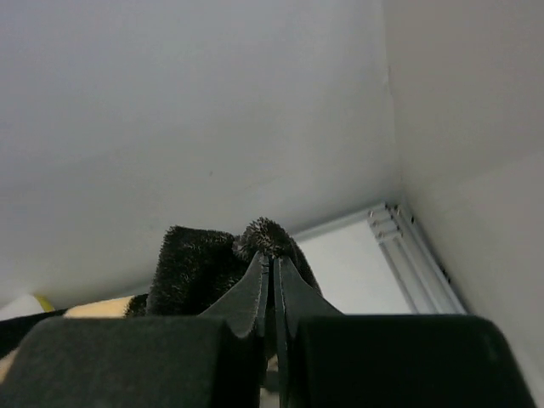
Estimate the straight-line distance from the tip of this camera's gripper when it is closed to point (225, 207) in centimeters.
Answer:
51.4

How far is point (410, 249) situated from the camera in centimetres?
63.8

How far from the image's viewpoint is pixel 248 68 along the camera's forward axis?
0.464 meters

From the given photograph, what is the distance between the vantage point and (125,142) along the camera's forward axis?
19.87 inches

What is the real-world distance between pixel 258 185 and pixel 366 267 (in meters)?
0.253

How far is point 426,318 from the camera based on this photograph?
34 mm

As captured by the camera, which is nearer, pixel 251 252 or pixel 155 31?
pixel 251 252

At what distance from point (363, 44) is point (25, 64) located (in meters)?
0.438

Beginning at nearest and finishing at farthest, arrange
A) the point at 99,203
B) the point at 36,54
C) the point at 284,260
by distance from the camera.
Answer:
the point at 284,260 < the point at 36,54 < the point at 99,203

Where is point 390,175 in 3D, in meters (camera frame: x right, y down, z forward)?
(0.236, -0.063, 0.687)

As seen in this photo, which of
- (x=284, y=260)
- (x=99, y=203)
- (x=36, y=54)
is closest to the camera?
(x=284, y=260)

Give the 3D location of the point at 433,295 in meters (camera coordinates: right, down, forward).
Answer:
(0.272, 0.154, 0.572)

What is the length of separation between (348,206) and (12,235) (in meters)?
0.646

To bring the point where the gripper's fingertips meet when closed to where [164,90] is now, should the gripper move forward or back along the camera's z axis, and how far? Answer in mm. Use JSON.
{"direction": "forward", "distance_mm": 312}

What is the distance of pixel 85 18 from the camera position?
1.244ft

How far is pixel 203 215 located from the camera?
2.156 feet

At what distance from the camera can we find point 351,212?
29.27 inches

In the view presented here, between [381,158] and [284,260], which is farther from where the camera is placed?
[381,158]

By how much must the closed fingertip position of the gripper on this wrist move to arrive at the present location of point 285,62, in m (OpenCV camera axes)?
(0.015, -0.226, 0.320)

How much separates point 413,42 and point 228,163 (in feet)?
1.079

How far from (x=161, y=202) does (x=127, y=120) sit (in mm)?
175

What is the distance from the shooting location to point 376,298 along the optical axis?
1.922 ft

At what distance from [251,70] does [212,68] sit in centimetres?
5.3

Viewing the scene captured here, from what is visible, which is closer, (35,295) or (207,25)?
(207,25)

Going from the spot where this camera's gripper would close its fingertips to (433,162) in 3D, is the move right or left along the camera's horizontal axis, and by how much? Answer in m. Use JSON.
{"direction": "right", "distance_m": 0.238}

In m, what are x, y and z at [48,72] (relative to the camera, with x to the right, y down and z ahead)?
(-0.283, -0.167, 0.412)

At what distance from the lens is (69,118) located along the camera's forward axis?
460mm
